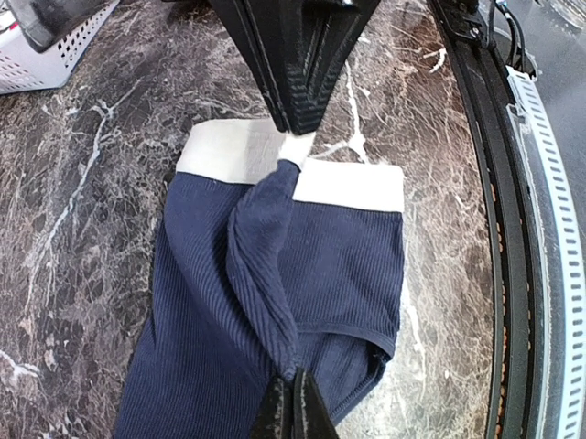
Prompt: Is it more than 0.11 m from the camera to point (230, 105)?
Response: yes

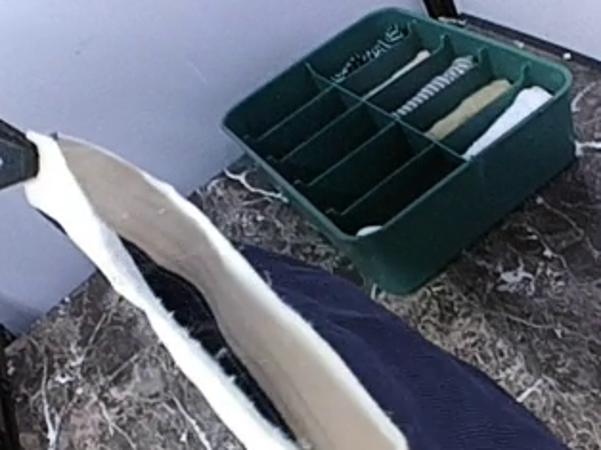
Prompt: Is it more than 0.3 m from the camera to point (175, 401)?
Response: yes

